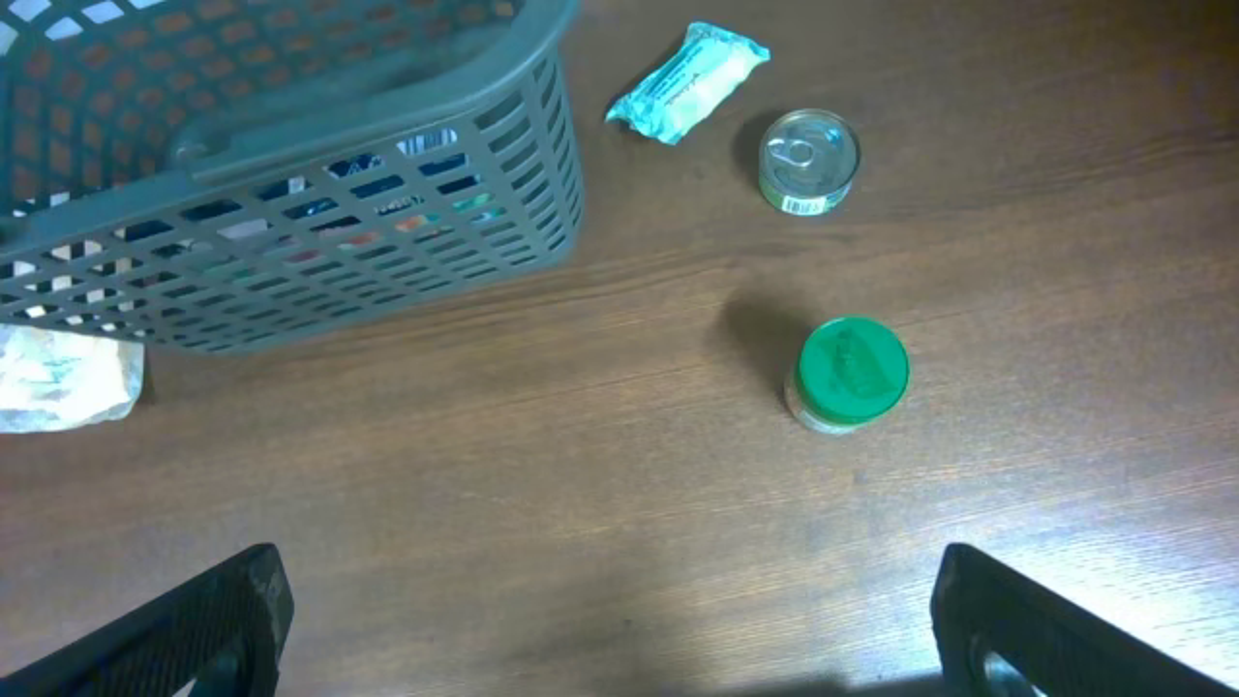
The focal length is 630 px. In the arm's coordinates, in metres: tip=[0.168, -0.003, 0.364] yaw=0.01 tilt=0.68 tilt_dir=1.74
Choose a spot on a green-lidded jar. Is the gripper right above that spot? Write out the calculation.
Green-lidded jar: pixel (848, 376)
Going straight down, the gripper lands at: (680, 520)
Offset right in the picture ≈ 0.107 m
Offset up in the picture ≈ 0.088 m
Picture right, in the arm's axes = (cos(yaw), sin(yaw)) = (cos(0.01), sin(0.01)) = (1.000, 0.010)
Picture up, in the arm's axes = (-sin(yaw), cos(yaw)) = (-0.010, 1.000)
Move = offset right × picture right + offset up × picture up = 0.107 × (1.000, 0.010) + 0.088 × (-0.010, 1.000) = (0.106, 0.089) m
Goal = tip + move = (0.168, -0.003) + (0.106, 0.089) = (0.274, 0.086) m
Length of the move = √(0.106² + 0.089²) = 0.138 m
Lined up (within 0.02 m)? 0.138 ≥ 0.02, so no
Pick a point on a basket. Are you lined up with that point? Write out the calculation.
Basket: pixel (291, 165)
Going straight down, the gripper lands at: (680, 520)
Offset right in the picture ≈ -0.143 m
Offset up in the picture ≈ 0.138 m
Picture right, in the arm's axes = (cos(yaw), sin(yaw)) = (cos(0.01), sin(0.01)) = (1.000, 0.010)
Picture up, in the arm's axes = (-sin(yaw), cos(yaw)) = (-0.010, 1.000)
Move = offset right × picture right + offset up × picture up = -0.143 × (1.000, 0.010) + 0.138 × (-0.010, 1.000) = (-0.144, 0.137) m
Goal = tip + move = (0.168, -0.003) + (-0.144, 0.137) = (0.024, 0.134) m
Length of the move = √((-0.144)² + 0.137²) = 0.199 m
Lined up (within 0.02 m)? 0.199 ≥ 0.02, so no
